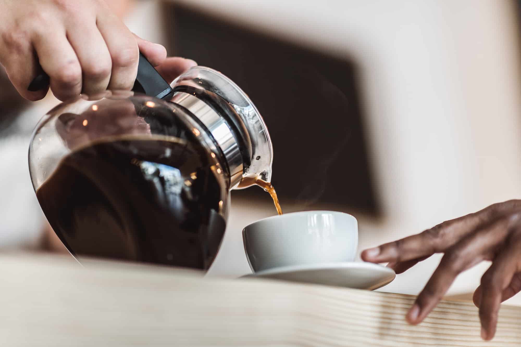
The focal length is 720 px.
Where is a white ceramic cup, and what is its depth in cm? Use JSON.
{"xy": [300, 240], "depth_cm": 63.7}
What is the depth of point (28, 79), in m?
0.66
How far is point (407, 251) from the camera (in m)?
0.68
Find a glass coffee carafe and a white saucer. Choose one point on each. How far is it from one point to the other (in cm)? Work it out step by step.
Glass coffee carafe: at (149, 168), depth ≈ 55.6 cm
White saucer: at (333, 274), depth ≈ 56.0 cm
Gap across the image ≈ 16.6 cm
Depth gap = 56.0 - 55.6 = 0.4 cm
Straight-line distance = √(gap across the image² + depth gap²) = √(16.6² + 0.4²) = 16.6 cm
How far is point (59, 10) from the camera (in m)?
0.64
